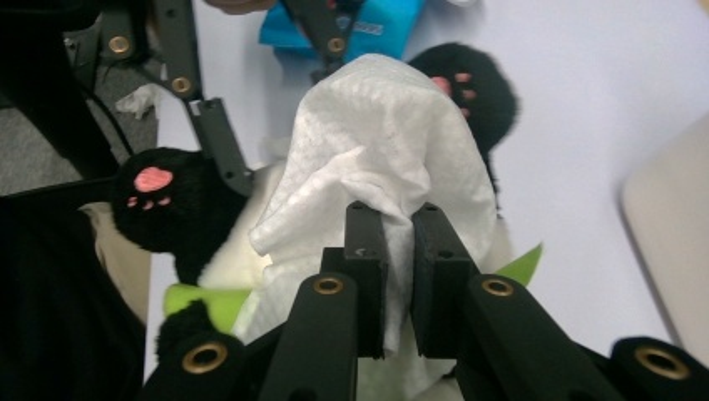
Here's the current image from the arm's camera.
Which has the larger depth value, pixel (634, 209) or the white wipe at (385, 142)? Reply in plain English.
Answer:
Pixel (634, 209) is deeper.
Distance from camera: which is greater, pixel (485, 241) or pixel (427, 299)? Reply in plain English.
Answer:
Pixel (485, 241), it's more distant.
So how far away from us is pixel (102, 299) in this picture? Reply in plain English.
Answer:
31.2cm, roughly.
